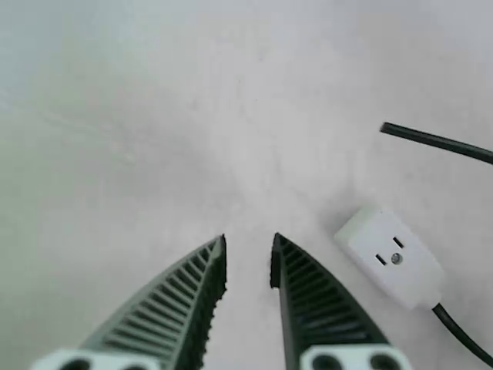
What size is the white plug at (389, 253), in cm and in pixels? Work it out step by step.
True span ≈ 5.6 cm
Edge pixels: (353, 216), (438, 302)
Apparent span = √((438 − 353)² + (302 − 216)²) = 121 px
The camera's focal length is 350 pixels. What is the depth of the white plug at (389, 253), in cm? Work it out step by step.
Depth = focal length × true span ÷ apparent span = 350 × 5.6 ÷ 121 = 16.2 cm
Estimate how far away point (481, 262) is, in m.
0.174
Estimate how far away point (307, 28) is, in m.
0.173
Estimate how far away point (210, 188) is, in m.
0.174
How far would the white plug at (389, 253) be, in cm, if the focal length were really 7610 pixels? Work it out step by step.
Depth = focal length × true span ÷ apparent span = 7610 × 5.6 ÷ 121 = 352.2 cm
